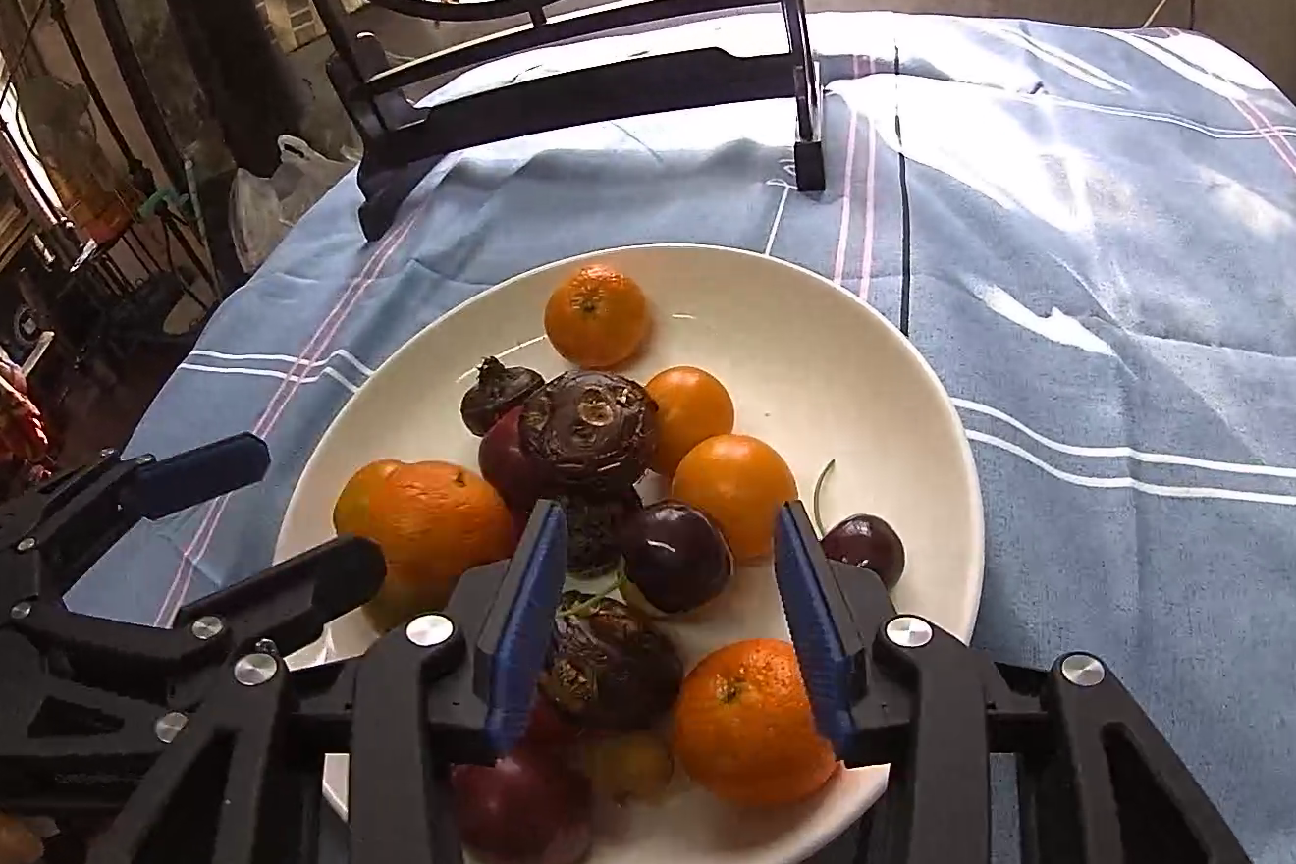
1. Work out the camera-relative left/right, up/down and forward/back move that takes the striped blue cloth at column 1073, row 167 to the spot where the dark cherry-like fruit at column 675, row 553 is.
244mm left, 168mm down and 148mm back
2. Considering the location of the white plate at column 823, row 375, what displacement along the camera's left/right, up/down and forward/back would the dark cherry-like fruit at column 675, row 553 need to reach it?
55mm right, 44mm up and 71mm forward
3. Does the width of the dark cherry-like fruit at column 675, row 553 fall short of 40mm?
yep
